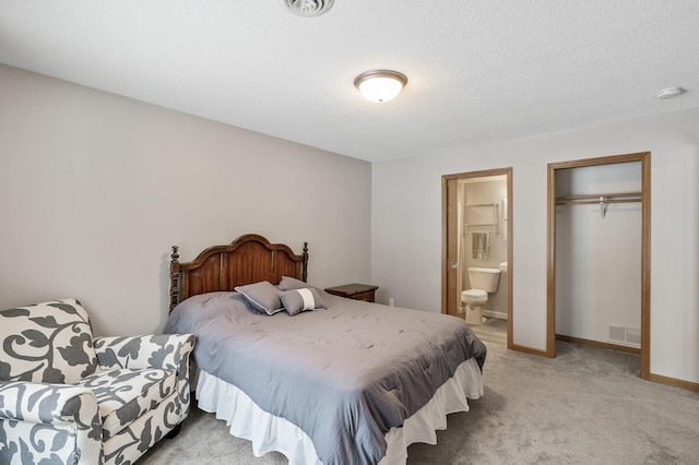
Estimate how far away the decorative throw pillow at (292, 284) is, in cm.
354.5
